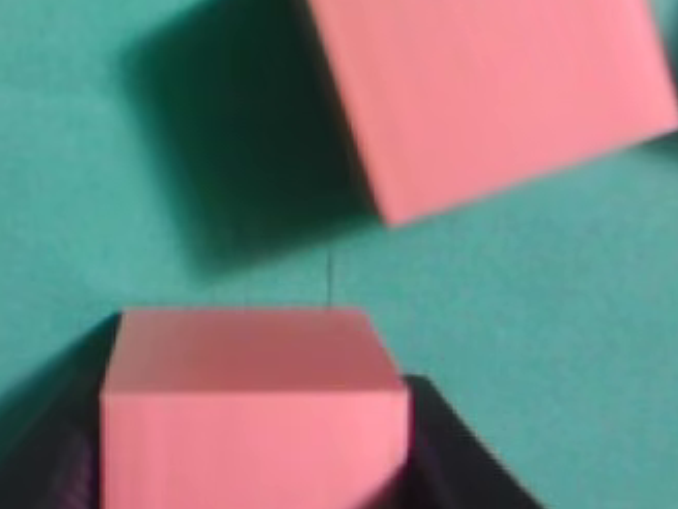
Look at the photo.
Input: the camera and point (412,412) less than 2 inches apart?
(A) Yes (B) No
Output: (B)
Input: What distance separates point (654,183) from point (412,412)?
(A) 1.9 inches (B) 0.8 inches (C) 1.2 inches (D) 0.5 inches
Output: (A)
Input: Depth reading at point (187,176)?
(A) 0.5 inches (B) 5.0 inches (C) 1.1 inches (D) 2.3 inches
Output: (B)
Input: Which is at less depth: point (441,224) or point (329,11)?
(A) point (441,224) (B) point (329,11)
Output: (B)
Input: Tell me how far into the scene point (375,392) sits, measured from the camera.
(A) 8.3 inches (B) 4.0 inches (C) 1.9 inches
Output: (B)
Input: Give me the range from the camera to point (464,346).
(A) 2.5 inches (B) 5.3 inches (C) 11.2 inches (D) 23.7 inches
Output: (B)
